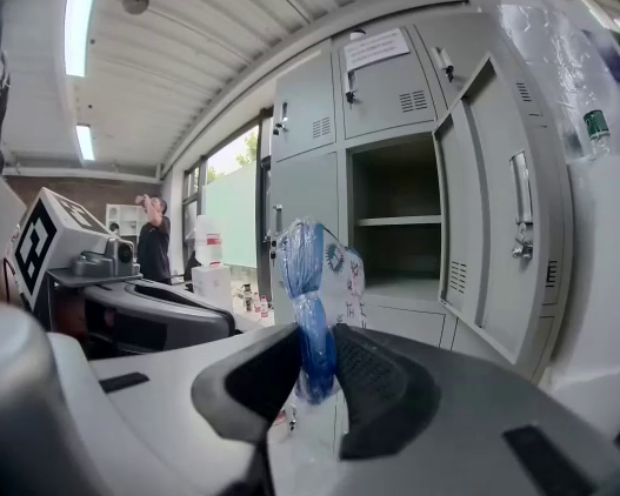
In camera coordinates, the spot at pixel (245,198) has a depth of 2.042 meters.
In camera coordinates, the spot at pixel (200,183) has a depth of 2.734 meters.
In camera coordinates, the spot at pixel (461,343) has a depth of 0.319 meters.
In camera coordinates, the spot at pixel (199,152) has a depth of 2.540 meters.
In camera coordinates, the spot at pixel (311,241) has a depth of 0.122 meters.
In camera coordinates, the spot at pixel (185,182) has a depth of 3.207 meters.
